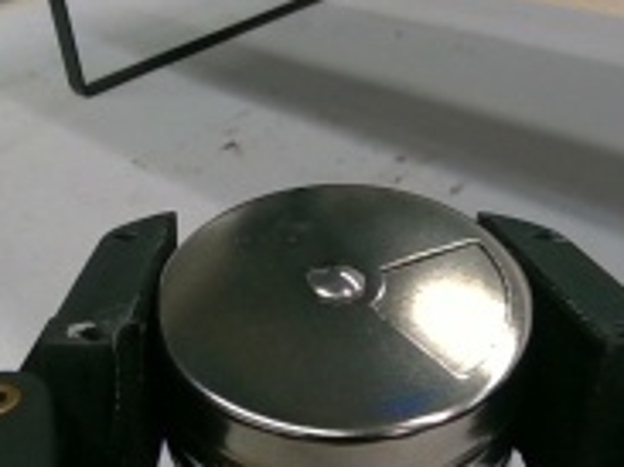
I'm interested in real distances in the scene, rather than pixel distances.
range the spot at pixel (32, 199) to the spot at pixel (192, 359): 0.254m.
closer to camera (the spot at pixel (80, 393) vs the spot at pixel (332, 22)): The spot at pixel (80, 393).
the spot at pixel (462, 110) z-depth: 0.347m.
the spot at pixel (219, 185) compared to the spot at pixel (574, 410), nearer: The spot at pixel (574, 410).
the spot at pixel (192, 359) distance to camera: 0.073m.
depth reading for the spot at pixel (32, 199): 0.303m.
